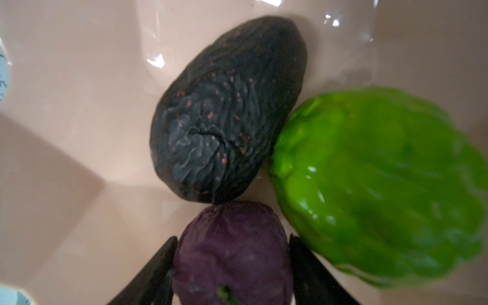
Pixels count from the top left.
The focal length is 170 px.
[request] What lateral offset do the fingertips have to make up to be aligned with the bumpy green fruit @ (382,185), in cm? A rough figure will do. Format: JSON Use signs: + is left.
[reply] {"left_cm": -4}
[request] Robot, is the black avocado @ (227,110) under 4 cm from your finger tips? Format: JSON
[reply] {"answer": false}
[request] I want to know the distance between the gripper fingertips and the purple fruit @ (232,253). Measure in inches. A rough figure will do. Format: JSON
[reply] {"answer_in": 1}
